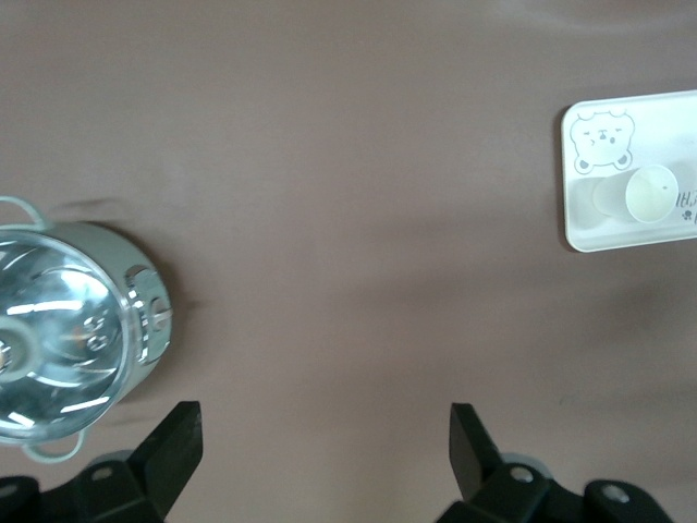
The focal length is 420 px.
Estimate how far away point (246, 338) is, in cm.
61.8
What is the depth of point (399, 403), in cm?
65.5
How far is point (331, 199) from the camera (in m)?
0.604
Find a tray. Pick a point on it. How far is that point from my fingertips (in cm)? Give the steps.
Where the fingertips would meet: pixel (325, 425), depth: about 16.4 cm
Tray: pixel (588, 223), depth: about 64.3 cm
Forward = object depth - fingertip depth = 64.3 - 16.4 = 47.9 cm
Right of the fingertips: about 37.3 cm
Down from the fingertips: about -12.7 cm
Distance = sqrt(forward^2 + right^2 + down^2) = sqrt(47.9^2 + 37.3^2 + (-12.7)^2) = 62.0 cm
